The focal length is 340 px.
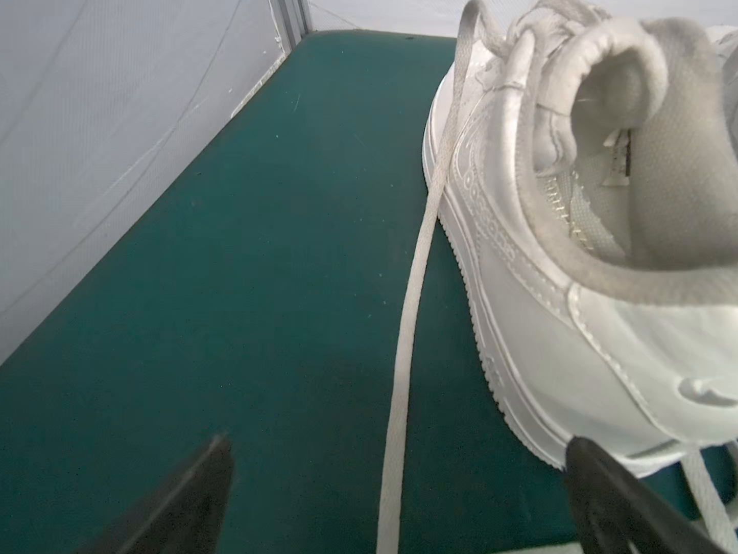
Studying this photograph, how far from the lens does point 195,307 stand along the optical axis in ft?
0.681

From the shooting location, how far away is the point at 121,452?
0.170 m

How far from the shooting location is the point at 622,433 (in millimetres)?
99

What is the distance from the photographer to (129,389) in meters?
0.186

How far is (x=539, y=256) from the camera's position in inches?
3.84

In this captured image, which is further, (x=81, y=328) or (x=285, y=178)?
(x=285, y=178)

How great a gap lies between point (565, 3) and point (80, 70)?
30.2 cm

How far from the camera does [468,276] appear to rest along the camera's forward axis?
178mm

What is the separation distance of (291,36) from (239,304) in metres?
0.346

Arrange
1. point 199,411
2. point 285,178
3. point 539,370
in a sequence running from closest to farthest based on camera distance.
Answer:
point 539,370 < point 199,411 < point 285,178

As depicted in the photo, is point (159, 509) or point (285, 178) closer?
point (159, 509)

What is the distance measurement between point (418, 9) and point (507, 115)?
32.8cm

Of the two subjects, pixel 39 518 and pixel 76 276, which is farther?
pixel 76 276

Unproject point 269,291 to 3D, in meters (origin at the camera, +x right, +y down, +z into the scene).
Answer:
(-0.056, 0.007, 0.205)

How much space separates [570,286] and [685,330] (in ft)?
0.086

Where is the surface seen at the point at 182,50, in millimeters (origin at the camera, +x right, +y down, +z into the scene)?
(-162, -187, 314)

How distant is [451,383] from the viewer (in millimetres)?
159

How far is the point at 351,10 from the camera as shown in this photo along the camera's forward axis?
38.2cm

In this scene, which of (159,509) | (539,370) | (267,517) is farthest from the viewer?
(267,517)

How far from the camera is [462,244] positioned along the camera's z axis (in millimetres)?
180

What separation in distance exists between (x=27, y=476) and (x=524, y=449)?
0.219 metres

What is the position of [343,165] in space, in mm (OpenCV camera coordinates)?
(-18, -78, 258)

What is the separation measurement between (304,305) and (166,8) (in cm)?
27.6
